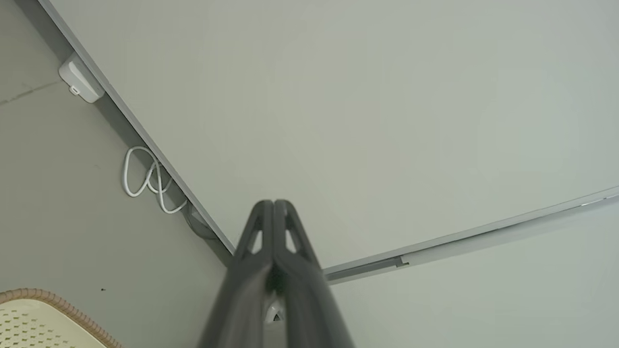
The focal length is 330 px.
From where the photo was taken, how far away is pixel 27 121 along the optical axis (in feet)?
1.76

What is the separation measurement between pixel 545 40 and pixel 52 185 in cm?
92.3

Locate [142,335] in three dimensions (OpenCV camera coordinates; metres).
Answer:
(-0.328, 0.319, 0.604)

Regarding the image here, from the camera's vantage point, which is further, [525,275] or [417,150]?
[525,275]

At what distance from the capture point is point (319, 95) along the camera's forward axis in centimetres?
68.0

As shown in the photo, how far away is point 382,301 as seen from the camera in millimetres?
992

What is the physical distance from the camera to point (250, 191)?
31.63 inches

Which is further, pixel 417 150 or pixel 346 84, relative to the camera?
pixel 417 150

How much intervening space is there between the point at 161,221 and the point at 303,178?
36.4 cm

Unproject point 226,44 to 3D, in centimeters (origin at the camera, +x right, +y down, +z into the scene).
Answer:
(-16.0, -24.9, 62.8)

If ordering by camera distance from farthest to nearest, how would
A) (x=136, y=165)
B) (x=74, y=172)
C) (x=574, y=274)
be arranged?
1. (x=574, y=274)
2. (x=136, y=165)
3. (x=74, y=172)

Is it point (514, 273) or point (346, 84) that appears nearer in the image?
point (346, 84)

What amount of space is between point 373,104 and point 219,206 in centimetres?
45.0

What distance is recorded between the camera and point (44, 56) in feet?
2.03

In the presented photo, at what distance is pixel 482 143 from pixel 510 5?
0.874 ft

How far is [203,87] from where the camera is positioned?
671 millimetres

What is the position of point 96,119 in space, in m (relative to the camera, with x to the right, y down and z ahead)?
(-0.475, -0.122, 0.694)

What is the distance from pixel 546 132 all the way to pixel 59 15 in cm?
100.9

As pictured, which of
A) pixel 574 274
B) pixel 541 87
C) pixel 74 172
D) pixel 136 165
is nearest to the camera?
pixel 74 172

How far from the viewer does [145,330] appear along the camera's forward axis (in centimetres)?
61.3

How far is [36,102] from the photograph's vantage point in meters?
0.57

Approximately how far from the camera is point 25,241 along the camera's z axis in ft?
1.52

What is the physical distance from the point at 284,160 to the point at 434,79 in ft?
1.14
